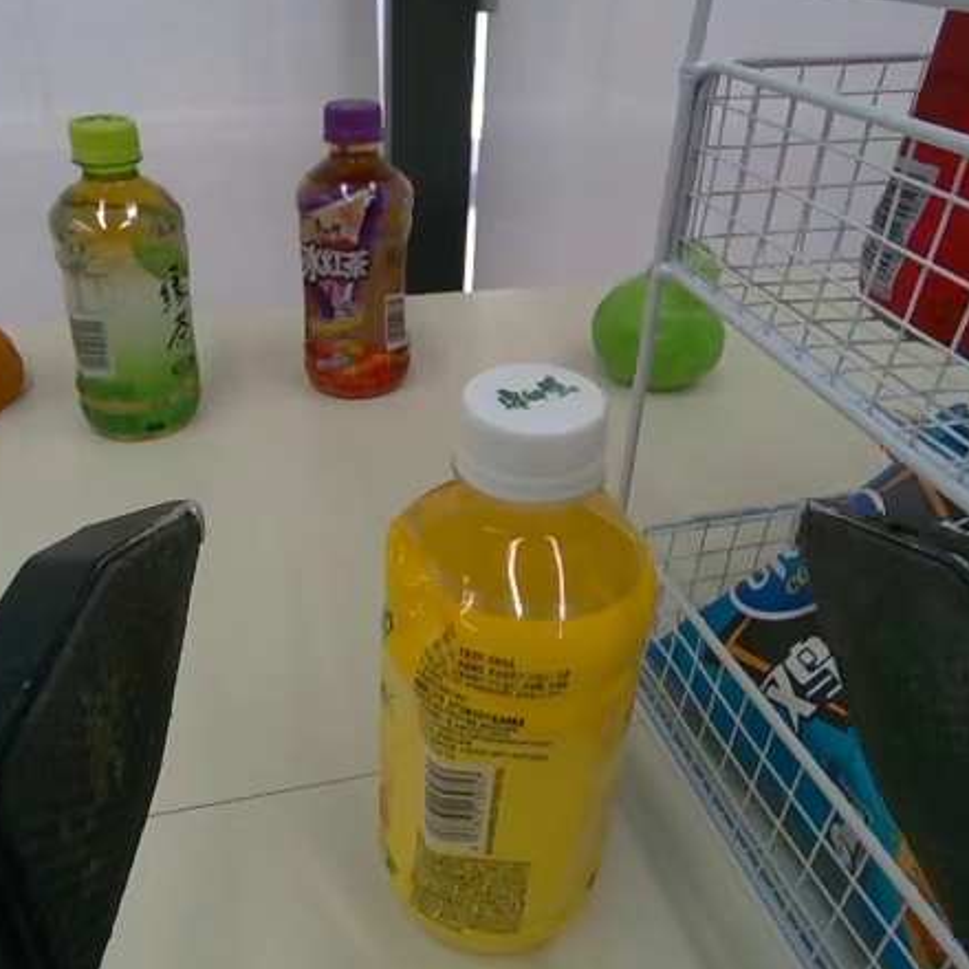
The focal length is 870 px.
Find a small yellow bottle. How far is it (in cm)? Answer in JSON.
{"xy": [518, 663], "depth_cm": 17.3}
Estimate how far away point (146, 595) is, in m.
0.082
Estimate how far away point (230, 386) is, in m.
0.510
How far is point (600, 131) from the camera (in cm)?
74.5
